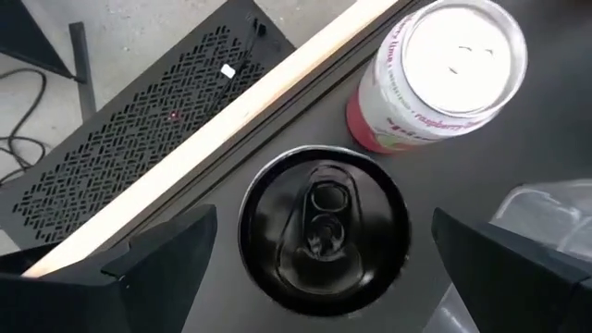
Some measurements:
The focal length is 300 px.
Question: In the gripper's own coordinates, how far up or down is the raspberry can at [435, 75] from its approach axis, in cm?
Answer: 5.0 centimetres up

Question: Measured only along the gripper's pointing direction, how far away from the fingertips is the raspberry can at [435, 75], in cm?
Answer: Approx. 4.1 centimetres

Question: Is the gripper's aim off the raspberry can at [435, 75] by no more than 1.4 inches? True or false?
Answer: False

